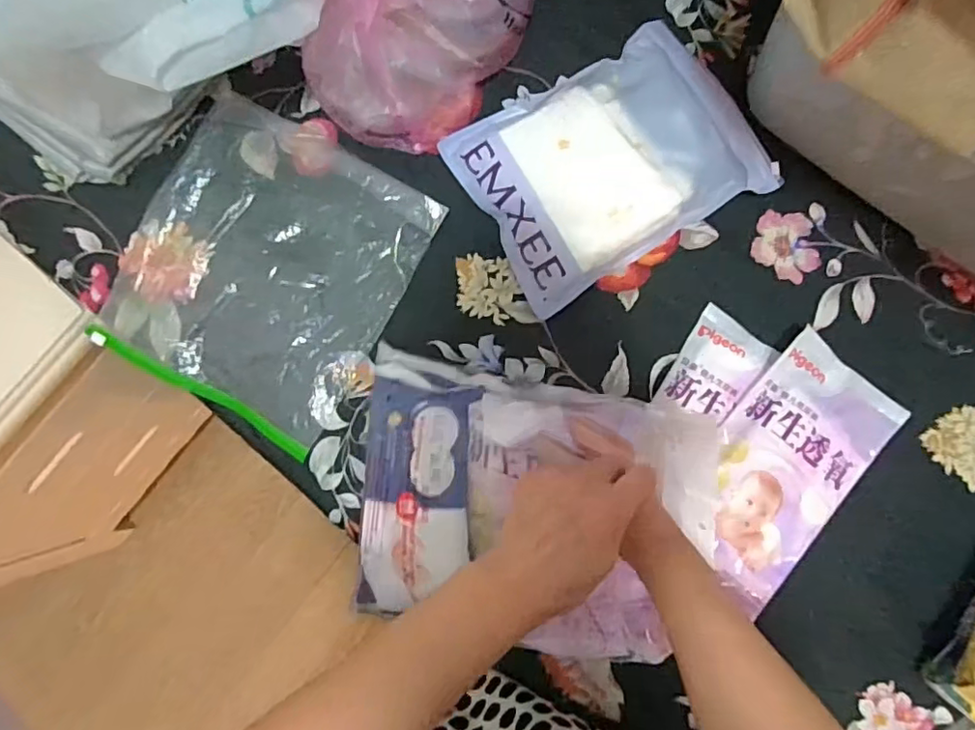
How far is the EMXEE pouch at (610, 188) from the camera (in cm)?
58.4
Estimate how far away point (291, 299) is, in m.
0.57
